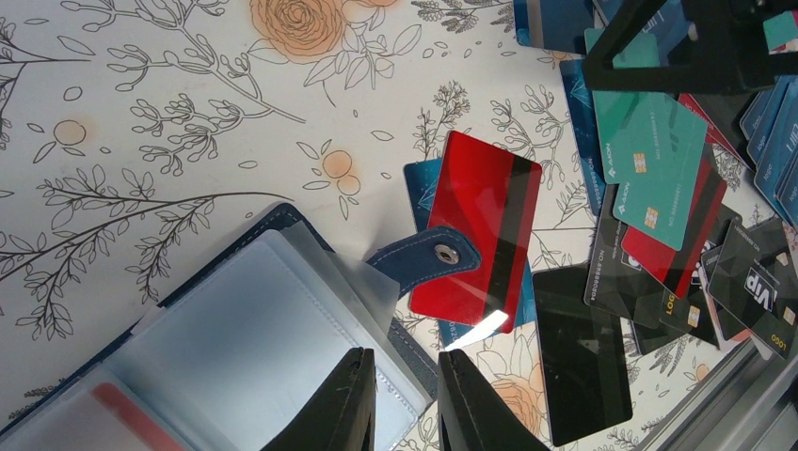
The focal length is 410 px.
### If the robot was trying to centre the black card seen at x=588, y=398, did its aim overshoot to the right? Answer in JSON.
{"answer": "no"}

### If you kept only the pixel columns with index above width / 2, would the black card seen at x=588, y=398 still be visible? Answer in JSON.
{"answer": "yes"}

